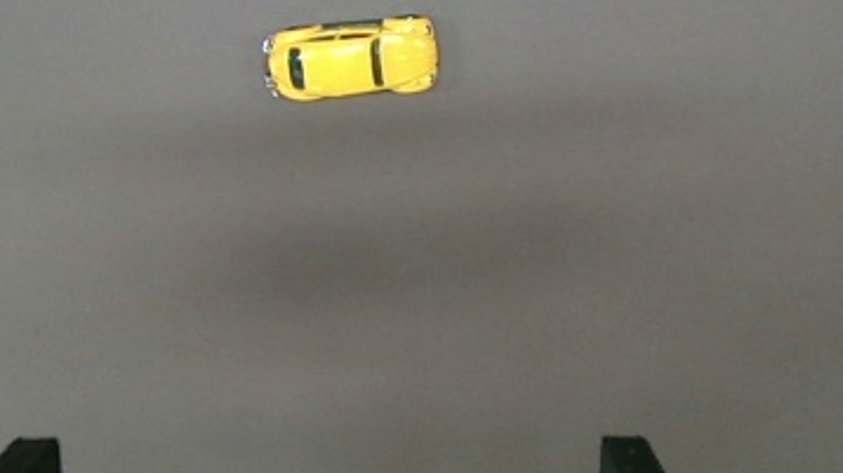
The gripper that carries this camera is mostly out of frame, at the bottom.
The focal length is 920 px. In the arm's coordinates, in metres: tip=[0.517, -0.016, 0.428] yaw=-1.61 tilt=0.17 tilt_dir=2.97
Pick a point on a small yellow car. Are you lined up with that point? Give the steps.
Small yellow car: at (387, 55)
Going straight down, the gripper lands at: (388, 40)
Error right in the picture ≈ -0.001 m
Error up in the picture ≈ -0.009 m
Picture right, in the arm's axes = (cos(yaw), sin(yaw)) = (cos(-1.61), sin(-1.61)) = (-0.039, -0.999)
Picture up, in the arm's axes = (-sin(yaw), cos(yaw)) = (0.999, -0.039)
Move = error right * picture right + error up * picture up = -0.001 * (-0.039, -0.999) + (-0.009) * (0.999, -0.039) = (-0.009, 0.001) m
Goal = tip + move = (0.517, -0.016) + (-0.009, 0.001) = (0.508, -0.015) m
Length of the move = sqrt((-0.009)^2 + 0.001^2) = 0.009 m
Lined up (within 0.02 m)? 0.009 < 0.02, so yes
